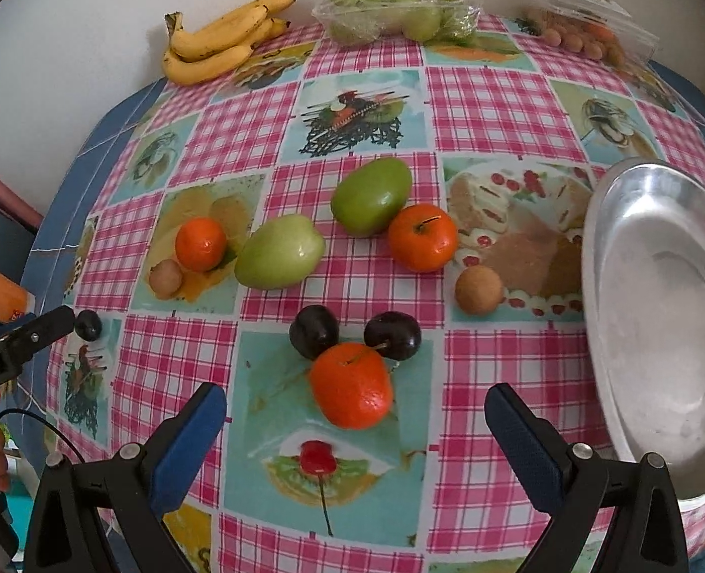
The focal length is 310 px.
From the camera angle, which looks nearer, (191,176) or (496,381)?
(496,381)

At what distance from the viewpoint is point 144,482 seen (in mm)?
52

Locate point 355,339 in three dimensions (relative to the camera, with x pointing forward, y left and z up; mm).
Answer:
(164, -2, -28)

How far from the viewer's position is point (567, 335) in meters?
0.139

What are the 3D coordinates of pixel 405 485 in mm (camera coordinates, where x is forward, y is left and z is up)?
(129, -26, -99)

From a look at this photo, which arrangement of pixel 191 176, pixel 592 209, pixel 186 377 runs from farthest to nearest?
pixel 191 176 → pixel 186 377 → pixel 592 209

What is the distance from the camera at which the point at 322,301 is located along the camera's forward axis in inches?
6.93

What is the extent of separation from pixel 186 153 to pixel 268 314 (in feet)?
0.713

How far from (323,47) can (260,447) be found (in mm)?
411

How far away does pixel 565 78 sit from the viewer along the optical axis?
202 millimetres

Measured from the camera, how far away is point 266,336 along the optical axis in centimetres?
17.5

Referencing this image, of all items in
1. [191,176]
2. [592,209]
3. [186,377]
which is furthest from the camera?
[191,176]

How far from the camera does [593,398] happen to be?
0.401ft

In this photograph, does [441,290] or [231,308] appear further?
[231,308]

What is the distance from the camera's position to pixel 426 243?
0.147 meters

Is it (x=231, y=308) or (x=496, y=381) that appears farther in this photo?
(x=231, y=308)

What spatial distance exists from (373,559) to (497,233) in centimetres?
19.8

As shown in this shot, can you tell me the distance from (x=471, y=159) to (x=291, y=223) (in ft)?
0.424

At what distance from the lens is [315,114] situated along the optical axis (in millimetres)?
240

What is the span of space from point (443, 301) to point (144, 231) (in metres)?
0.265

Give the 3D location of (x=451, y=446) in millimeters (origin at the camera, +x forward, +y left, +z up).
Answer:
(133, -50, -79)

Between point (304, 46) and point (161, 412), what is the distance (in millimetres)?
427

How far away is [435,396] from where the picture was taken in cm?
14.5
